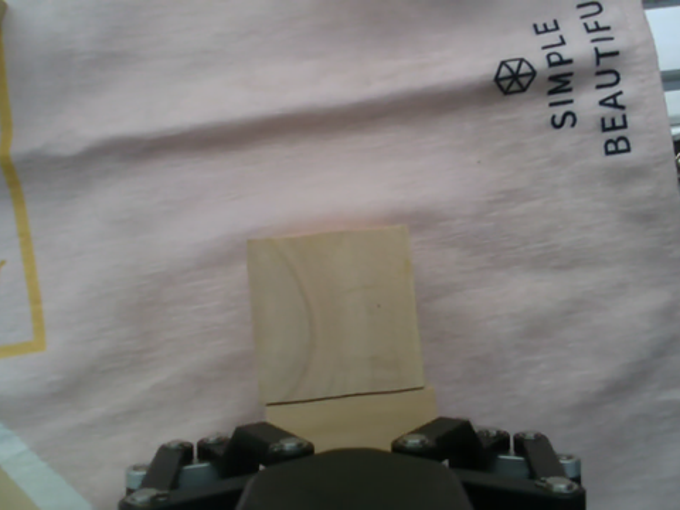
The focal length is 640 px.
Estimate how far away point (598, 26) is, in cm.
29.3
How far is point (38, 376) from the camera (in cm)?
28.1
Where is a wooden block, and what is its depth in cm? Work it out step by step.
Pixel: (336, 335)
Endpoints: (252, 323), (414, 305)
Size in the image = sqrt((414 - 252)^2 + (323 - 305)^2) = 163 px
Actual size: about 5.9 cm
Depth = focal length * actual size / size in the image = 640 * 5.9 / 163 = 23.2 cm
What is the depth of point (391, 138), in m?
0.292
